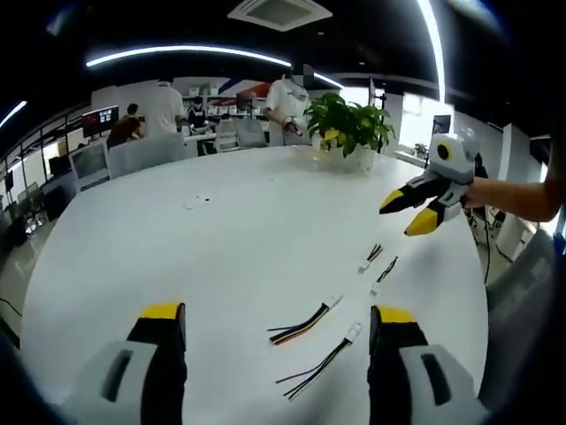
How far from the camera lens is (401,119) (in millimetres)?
4045

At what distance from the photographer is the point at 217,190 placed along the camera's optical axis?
1.497ft

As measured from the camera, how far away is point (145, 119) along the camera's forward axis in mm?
1501

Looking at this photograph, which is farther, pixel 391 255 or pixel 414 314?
pixel 391 255

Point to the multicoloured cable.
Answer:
(302, 322)

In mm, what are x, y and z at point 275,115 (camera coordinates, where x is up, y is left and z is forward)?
(784, 47, 1243)

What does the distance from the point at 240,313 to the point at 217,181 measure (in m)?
0.43

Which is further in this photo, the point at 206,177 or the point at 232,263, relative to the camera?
the point at 206,177

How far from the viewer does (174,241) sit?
0.26 m

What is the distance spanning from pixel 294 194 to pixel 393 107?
234.15 inches

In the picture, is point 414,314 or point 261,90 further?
point 261,90

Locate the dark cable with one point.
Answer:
(320, 365)

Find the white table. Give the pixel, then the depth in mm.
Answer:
(222, 231), 296 mm

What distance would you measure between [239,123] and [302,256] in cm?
272.6

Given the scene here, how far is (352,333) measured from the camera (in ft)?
0.49

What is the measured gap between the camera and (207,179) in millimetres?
539

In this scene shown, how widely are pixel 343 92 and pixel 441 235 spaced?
6.57 m

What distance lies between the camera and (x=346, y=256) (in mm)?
257

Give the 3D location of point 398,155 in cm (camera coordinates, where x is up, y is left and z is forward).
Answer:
(123.1, -220.6, 288.2)

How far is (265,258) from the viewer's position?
0.25 meters
